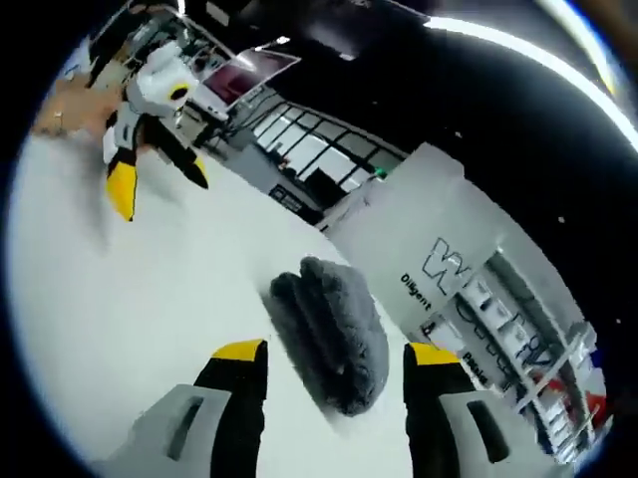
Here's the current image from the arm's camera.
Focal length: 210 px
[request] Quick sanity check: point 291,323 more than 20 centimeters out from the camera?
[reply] yes
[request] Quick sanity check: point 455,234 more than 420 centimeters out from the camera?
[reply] no
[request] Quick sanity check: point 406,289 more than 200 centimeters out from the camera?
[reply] yes
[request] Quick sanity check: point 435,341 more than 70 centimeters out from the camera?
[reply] yes
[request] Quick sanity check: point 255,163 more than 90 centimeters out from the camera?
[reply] yes
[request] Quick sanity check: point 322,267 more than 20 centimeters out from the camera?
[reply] yes
